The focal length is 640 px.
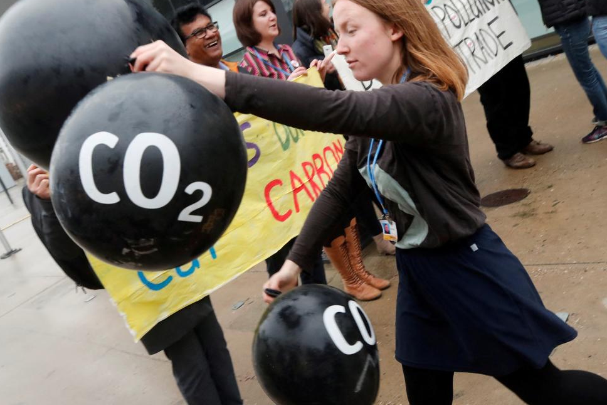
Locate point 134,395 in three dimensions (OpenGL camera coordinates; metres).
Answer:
(-1.18, -1.35, -4.51)

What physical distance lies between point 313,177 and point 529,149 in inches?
95.5

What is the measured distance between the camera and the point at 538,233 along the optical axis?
14.1 feet

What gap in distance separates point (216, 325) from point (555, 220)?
2.47 metres

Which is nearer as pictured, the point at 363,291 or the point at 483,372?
the point at 483,372

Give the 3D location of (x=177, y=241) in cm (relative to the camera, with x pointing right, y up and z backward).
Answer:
(-31, -10, -161)

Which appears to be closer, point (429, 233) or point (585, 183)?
point (429, 233)

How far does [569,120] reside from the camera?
6063 mm

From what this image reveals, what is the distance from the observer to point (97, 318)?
6.62 meters

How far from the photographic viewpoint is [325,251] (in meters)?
4.71

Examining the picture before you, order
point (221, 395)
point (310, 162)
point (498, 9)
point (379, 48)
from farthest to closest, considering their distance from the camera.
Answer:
point (498, 9) > point (310, 162) > point (221, 395) > point (379, 48)

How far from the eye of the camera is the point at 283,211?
392 centimetres

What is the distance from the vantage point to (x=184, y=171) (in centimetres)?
152

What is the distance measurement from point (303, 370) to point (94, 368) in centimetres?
383

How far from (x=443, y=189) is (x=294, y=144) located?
225cm

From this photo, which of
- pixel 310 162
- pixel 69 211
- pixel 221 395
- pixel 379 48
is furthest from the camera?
pixel 310 162

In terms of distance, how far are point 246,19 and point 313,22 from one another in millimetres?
660

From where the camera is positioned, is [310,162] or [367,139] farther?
[310,162]

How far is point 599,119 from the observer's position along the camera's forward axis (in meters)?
5.31

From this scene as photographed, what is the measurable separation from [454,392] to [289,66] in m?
2.44

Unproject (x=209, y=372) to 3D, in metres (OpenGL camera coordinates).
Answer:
(-0.48, -0.86, -3.27)

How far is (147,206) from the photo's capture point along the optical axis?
1.52m

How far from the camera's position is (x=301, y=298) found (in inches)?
82.4
